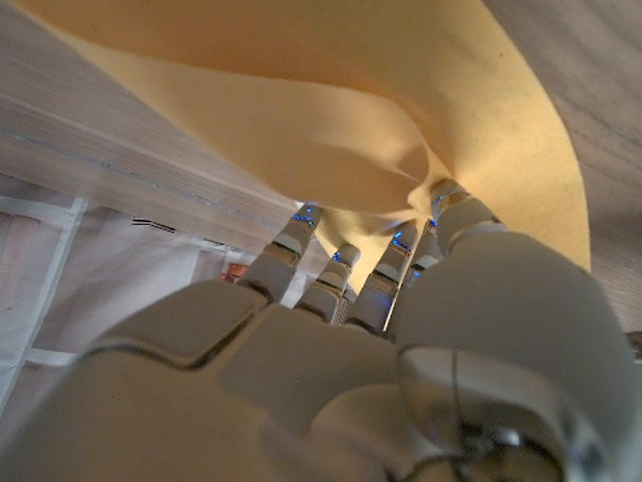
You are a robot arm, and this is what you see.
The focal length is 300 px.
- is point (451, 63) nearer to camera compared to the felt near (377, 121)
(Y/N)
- Y
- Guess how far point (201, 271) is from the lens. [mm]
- about 524 millimetres
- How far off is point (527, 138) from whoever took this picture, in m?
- about 0.092 metres
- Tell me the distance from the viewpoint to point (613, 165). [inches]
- about 3.7 inches
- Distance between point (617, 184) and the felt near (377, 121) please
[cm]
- about 9.9 centimetres
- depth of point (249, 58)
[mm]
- about 98 millimetres
